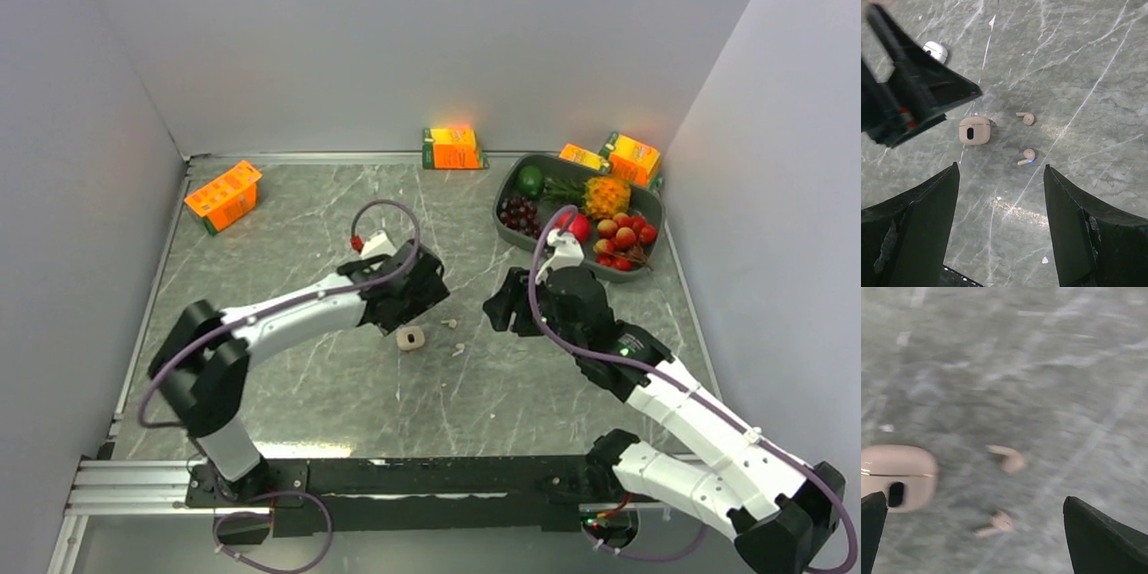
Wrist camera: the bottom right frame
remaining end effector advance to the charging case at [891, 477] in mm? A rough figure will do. about 35 millimetres
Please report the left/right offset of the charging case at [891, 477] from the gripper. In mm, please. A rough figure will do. left: 54 millimetres
